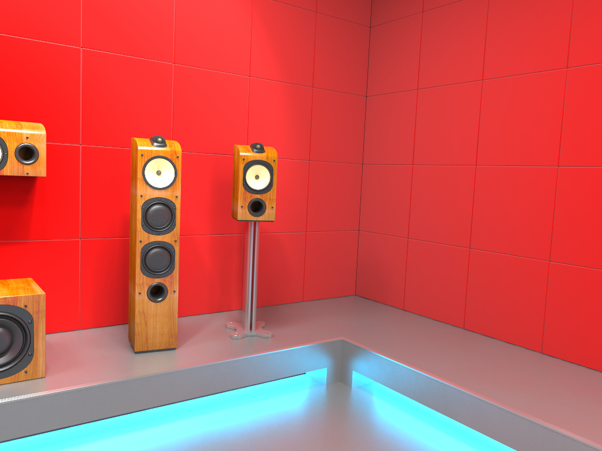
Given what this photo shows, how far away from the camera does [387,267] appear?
3.72 meters

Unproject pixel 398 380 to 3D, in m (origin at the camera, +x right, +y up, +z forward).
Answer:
(0.48, -0.76, 2.56)

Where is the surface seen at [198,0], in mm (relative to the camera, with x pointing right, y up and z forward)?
(-598, 1314, 3039)

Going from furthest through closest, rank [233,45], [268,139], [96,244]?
1. [268,139]
2. [233,45]
3. [96,244]

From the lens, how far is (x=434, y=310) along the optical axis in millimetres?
3386

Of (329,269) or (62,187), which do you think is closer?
(62,187)

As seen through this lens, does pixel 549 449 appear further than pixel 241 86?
No

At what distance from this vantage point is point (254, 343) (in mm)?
2744

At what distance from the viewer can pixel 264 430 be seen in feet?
7.63

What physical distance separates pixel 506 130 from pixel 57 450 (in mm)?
2714

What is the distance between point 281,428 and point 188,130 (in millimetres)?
1753

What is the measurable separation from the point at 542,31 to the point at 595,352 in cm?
168

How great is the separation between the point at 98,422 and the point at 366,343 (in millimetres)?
1377

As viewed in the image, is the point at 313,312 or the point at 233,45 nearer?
the point at 233,45

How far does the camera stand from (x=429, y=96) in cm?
339

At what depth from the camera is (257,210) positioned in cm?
301

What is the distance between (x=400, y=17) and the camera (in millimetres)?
3580

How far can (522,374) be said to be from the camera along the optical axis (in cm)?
247

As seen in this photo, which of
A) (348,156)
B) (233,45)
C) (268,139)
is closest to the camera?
(233,45)

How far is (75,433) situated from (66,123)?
1.52m

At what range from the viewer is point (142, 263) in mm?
2480

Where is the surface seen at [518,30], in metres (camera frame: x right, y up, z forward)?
(1.20, 1.07, 2.87)

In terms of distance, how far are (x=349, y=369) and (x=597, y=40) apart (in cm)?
209
